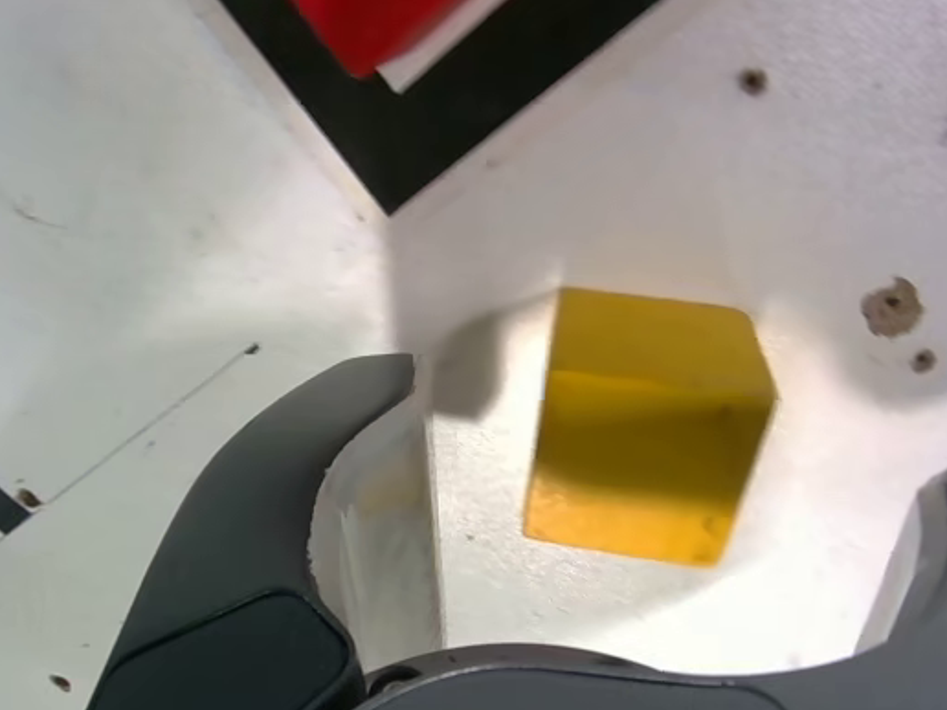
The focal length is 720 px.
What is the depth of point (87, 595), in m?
0.260
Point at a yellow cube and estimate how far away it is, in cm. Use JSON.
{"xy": [643, 424], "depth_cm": 12.8}
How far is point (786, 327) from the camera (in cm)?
15.2
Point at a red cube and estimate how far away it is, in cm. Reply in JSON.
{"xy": [386, 21], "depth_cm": 10.0}
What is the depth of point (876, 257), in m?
0.140
